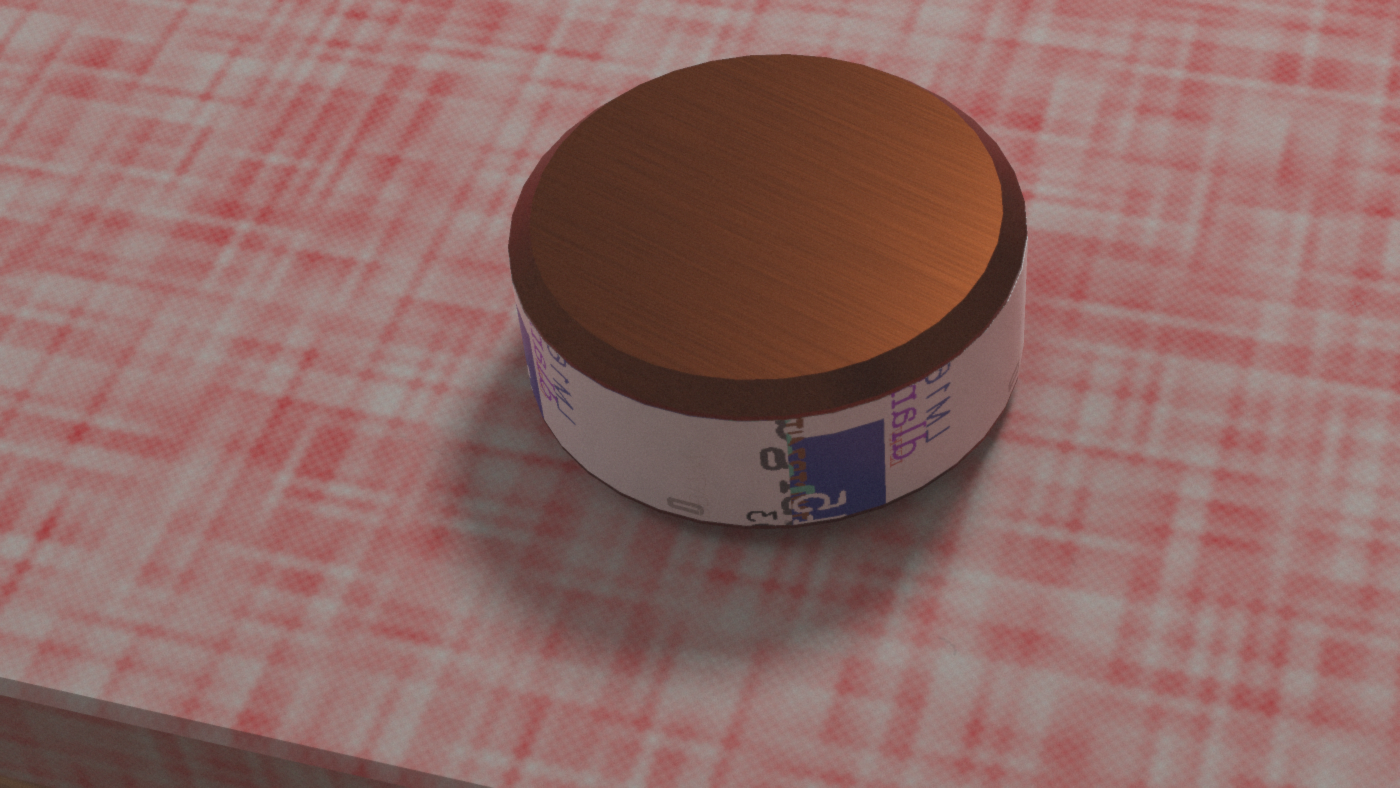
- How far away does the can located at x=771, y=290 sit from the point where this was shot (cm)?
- 37.8 centimeters
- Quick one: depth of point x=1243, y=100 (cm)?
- 45.2 centimeters
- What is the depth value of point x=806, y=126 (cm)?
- 40.3 centimeters
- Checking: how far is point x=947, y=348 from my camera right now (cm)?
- 37.1 centimeters
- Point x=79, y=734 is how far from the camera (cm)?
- 38.3 centimeters
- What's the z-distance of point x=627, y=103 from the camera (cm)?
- 41.1 centimeters
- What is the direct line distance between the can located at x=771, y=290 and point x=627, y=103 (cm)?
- 5.3 centimeters
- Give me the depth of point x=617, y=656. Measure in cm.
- 37.5 centimeters
